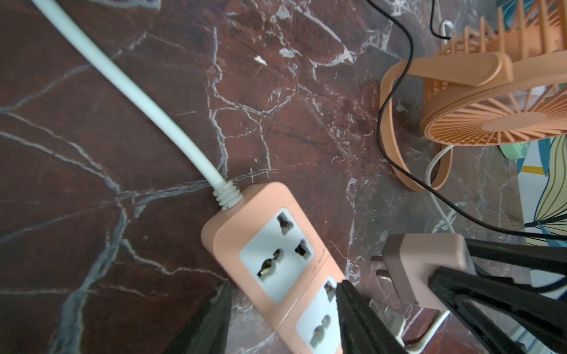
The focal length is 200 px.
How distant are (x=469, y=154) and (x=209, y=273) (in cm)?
41.4

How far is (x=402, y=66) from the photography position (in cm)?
19.7

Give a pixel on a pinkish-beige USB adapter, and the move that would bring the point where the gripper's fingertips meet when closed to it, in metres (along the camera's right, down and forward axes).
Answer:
(425, 263), offset (0.088, 0.000, 0.027)

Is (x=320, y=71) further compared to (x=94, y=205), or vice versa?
(x=320, y=71)

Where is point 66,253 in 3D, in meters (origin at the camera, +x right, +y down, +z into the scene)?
(-0.095, 0.032, 0.087)

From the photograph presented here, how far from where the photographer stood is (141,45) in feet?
0.356

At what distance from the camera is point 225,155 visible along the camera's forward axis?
0.412ft

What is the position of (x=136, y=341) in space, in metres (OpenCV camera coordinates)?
(-0.071, 0.075, 0.096)

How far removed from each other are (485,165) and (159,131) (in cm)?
49.8

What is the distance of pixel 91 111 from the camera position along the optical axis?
0.096 meters

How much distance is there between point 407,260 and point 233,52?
0.174 metres

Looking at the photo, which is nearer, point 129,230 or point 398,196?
point 129,230

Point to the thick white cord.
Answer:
[146, 109]

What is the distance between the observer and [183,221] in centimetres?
11.1

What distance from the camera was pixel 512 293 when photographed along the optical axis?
0.094 meters

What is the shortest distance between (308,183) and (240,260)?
0.081 metres

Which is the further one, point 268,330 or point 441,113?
point 441,113

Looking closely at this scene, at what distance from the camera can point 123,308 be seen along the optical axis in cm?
9.5

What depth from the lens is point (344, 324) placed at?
8.4cm
